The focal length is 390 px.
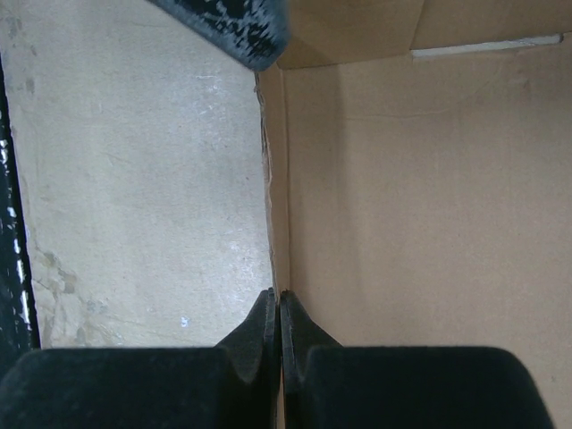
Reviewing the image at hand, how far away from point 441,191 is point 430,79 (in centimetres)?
5.0

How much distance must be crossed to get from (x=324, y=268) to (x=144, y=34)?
0.506 feet

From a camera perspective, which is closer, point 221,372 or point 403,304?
point 221,372

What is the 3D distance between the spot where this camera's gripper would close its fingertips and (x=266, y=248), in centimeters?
4.7

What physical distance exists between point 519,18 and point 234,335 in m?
0.158

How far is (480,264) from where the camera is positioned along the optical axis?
0.169 metres

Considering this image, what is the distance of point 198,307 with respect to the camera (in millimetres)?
202

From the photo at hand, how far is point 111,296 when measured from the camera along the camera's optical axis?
214 millimetres

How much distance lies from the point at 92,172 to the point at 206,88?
80mm

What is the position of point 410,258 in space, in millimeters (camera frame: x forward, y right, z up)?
(176, 56, -20)

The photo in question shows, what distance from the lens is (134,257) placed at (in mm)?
210

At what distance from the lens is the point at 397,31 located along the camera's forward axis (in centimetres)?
15.6

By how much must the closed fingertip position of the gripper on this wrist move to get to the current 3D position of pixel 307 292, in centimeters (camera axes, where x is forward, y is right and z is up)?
(3.9, 1.3, -1.0)

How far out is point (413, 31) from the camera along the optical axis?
0.515 feet

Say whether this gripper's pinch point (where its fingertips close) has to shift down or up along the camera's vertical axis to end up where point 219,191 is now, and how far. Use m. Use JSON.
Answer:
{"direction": "up", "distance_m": 0.040}

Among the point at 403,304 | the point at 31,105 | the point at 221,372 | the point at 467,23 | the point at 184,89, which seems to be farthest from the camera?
the point at 31,105

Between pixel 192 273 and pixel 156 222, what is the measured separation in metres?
0.033

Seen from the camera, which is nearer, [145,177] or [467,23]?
[467,23]

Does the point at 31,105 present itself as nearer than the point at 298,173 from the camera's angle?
No

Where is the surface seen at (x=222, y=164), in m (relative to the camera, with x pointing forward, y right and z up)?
(0.196, -0.032, 0.025)

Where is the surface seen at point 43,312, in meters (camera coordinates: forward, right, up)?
(0.225, -0.143, -0.058)

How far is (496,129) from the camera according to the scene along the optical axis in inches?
6.53

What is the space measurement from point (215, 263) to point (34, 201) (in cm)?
11.8

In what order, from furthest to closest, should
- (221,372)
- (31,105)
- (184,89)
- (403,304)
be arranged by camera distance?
(31,105) → (184,89) → (403,304) → (221,372)

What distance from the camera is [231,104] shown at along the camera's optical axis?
0.638 feet

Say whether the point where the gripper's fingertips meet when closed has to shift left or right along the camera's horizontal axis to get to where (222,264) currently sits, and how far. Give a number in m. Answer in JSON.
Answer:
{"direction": "left", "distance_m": 0.030}

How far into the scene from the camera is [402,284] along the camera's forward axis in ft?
0.580
